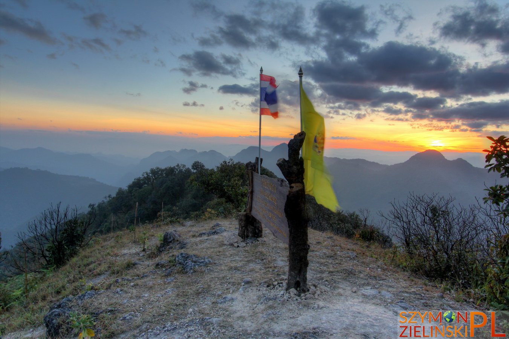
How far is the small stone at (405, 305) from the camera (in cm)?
428.9
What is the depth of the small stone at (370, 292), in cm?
479.3
